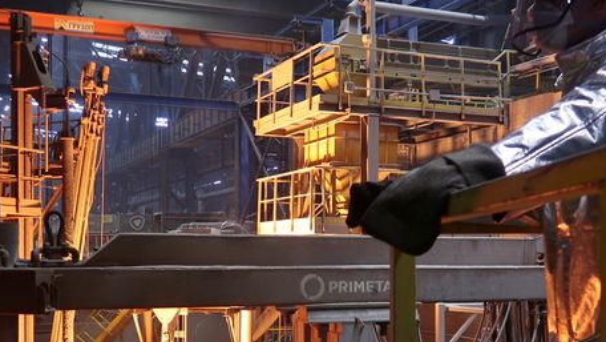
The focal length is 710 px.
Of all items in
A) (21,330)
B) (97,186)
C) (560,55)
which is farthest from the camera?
(97,186)

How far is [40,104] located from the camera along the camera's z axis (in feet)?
48.2

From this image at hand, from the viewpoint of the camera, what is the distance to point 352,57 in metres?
15.7

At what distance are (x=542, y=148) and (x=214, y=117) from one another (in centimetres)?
3092

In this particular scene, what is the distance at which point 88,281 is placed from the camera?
5.88 meters

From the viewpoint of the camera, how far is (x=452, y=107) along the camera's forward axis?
16.5 m

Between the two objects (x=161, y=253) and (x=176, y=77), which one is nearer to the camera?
(x=161, y=253)

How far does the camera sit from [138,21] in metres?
20.2

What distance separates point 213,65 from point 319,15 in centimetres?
1274

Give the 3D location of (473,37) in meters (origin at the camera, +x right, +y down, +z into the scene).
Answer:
(5.62, -4.38, 24.07)

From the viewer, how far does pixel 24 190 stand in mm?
14798

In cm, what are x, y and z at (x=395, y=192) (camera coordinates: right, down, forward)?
(27, 6, 207)

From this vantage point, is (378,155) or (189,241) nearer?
(189,241)

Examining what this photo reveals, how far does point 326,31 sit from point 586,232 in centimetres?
1912

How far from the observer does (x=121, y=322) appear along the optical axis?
55.6 ft

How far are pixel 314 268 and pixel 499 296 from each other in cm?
205

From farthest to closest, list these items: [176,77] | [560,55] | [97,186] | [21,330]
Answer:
[97,186] > [176,77] > [21,330] > [560,55]

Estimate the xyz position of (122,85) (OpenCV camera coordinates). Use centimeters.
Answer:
(-1134, -535, 4435)

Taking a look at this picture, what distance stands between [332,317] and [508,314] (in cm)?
254

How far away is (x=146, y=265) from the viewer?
6.29 meters

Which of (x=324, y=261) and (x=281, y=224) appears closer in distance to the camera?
(x=324, y=261)

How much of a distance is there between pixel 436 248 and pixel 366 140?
8.28 metres

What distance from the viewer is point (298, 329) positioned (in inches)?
355
